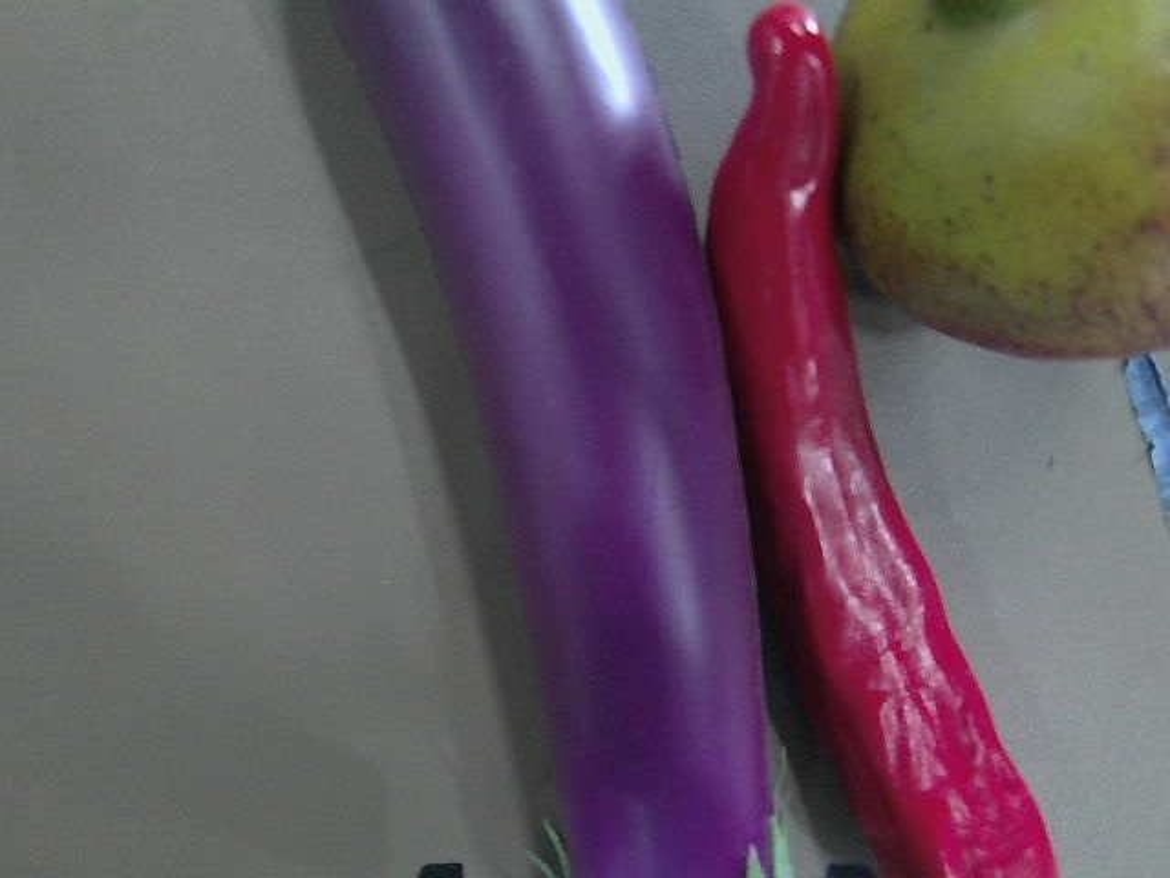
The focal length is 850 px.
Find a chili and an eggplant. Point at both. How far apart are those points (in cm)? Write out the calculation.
Chili: at (858, 551), depth: about 15.1 cm
Eggplant: at (624, 456), depth: about 13.1 cm
Offset in the image plane: about 4.6 cm
Depth offset = 15.1 - 13.1 = 2.0 cm
Total distance = sqrt(offset in the image plane^2 + depth offset^2) = sqrt(4.6^2 + 2.0^2) = 5.0 cm
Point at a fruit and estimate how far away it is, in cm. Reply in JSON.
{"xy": [1008, 167], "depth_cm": 12.0}
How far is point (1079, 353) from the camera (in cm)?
13.2
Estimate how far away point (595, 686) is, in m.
0.140
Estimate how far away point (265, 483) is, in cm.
15.2
